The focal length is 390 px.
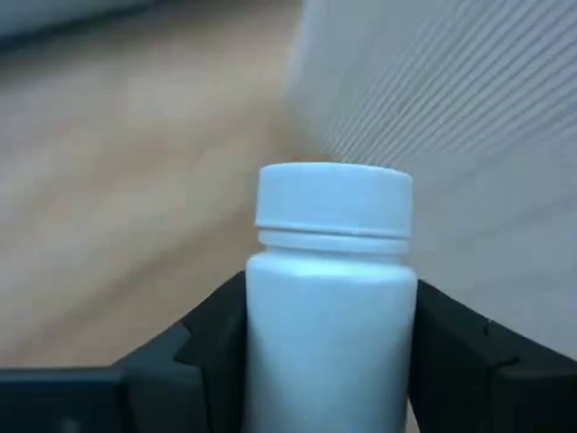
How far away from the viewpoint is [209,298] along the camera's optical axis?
8.2cm

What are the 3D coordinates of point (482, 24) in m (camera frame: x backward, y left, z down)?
(-0.125, -0.063, -0.062)

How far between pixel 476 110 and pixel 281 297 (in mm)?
111

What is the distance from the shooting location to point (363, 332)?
76 millimetres

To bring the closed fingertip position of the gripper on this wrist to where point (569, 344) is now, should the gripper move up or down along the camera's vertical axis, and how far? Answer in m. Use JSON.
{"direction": "down", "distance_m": 0.035}

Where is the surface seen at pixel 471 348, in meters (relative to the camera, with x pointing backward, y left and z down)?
(-0.065, -0.031, 0.022)

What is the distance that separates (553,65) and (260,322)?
0.114m

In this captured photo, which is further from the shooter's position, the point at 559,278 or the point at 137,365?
the point at 559,278

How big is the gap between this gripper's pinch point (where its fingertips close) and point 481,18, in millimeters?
100

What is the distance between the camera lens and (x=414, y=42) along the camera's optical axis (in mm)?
149

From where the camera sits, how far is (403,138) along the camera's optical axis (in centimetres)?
18.0

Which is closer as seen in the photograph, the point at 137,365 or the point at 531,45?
the point at 137,365

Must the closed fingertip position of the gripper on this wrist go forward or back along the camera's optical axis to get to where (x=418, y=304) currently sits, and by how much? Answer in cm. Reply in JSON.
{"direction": "back", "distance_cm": 2.6}

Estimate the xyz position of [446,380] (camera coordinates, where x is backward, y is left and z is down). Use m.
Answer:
(-0.073, -0.030, 0.031)

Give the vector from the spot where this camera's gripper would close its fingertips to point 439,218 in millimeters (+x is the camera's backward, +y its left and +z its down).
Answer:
(-80, -64, -19)

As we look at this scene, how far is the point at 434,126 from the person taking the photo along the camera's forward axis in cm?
16.3

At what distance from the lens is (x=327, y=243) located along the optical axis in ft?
0.256

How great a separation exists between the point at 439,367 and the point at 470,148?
107 millimetres

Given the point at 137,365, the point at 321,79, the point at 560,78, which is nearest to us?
the point at 137,365

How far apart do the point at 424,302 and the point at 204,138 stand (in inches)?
7.46

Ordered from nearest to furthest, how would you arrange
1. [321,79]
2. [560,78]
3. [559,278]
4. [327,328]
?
1. [327,328]
2. [560,78]
3. [559,278]
4. [321,79]

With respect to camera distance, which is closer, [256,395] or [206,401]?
[206,401]

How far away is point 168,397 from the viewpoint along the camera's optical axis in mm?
45

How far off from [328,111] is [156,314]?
5.40 inches

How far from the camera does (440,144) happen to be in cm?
16.5

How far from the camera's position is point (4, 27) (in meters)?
0.212
